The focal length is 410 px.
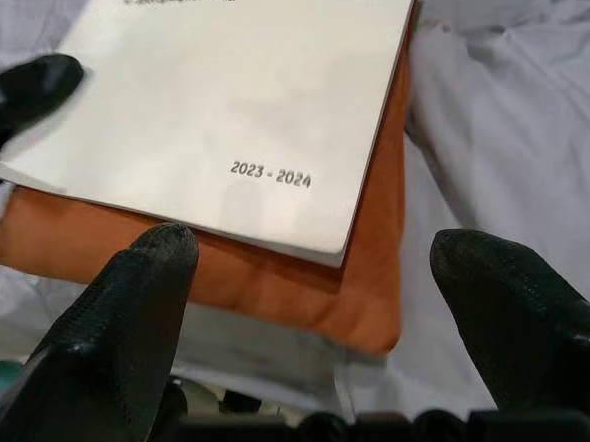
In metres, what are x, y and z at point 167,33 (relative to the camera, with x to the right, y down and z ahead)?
(-0.077, -0.113, 0.242)

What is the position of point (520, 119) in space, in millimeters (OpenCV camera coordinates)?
(131, -59, 235)

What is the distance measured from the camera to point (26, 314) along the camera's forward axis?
411mm

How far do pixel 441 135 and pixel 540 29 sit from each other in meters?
0.107

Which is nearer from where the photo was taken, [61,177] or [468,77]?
[61,177]

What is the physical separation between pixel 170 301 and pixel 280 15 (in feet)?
0.633

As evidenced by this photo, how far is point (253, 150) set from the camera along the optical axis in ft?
0.674

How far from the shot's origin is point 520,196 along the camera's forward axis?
222 mm

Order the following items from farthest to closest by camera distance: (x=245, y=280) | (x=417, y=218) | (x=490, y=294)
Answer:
1. (x=417, y=218)
2. (x=245, y=280)
3. (x=490, y=294)

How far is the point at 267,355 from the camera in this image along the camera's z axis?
35.3 centimetres

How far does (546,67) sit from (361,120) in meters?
0.146

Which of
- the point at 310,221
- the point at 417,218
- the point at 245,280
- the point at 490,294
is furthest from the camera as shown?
the point at 417,218

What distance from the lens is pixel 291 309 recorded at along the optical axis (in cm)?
20.8

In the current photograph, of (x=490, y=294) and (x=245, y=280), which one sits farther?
(x=245, y=280)

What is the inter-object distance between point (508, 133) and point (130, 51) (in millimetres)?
229

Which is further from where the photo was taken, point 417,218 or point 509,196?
point 417,218

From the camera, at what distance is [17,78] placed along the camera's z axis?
223mm

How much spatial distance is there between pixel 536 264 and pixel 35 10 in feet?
2.098

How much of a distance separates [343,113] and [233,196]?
6.7 centimetres

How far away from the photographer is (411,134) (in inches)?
10.04

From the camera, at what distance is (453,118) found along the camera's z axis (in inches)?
9.58

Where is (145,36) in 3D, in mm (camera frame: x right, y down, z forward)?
(-91, -113, 245)

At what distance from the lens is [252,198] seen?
0.198m
